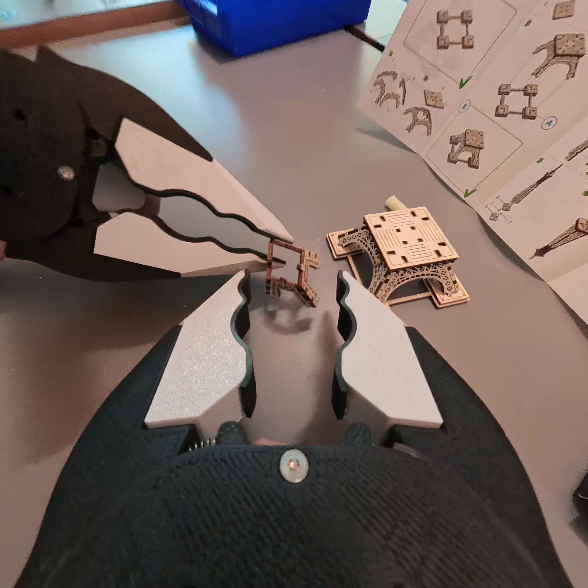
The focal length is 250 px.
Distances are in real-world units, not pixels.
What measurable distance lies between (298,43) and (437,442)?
568 millimetres

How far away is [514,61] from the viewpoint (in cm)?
19.1

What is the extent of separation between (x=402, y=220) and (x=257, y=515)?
0.177 metres

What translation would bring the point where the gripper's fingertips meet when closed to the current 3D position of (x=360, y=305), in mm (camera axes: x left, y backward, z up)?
(-28, 50, -19)

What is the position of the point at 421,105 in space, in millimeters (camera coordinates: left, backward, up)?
(-124, -240, 184)

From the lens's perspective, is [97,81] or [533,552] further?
[97,81]

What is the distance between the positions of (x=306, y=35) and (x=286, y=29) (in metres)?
0.043

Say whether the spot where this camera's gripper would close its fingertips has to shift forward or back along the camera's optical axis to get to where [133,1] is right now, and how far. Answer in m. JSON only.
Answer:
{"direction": "forward", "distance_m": 0.295}

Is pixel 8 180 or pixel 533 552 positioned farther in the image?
pixel 8 180

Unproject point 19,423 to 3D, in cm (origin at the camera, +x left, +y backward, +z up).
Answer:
(16.5, -14.8, -7.8)

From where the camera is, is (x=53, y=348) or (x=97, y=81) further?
(x=53, y=348)

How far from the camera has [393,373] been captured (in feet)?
0.241

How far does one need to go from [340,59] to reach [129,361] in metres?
0.489

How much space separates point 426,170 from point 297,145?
0.139 metres

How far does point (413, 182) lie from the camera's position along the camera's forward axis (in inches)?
9.58

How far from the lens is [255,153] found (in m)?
0.271

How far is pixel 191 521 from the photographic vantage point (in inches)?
1.67

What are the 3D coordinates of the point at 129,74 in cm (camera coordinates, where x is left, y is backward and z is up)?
(24.5, -36.7, 32.7)

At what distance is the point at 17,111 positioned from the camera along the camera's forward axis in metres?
0.100

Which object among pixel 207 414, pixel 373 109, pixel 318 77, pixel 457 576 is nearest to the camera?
pixel 457 576

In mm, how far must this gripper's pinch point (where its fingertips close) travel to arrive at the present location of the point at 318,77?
356

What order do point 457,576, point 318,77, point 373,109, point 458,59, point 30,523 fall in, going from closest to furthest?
point 457,576
point 30,523
point 458,59
point 373,109
point 318,77

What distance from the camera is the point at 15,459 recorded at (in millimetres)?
140

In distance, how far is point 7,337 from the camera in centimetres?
17.5

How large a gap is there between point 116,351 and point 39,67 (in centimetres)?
14.9

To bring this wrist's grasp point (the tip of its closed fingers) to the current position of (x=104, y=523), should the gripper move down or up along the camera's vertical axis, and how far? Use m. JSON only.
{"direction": "down", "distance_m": 0.054}

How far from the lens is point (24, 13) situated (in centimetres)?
43.8
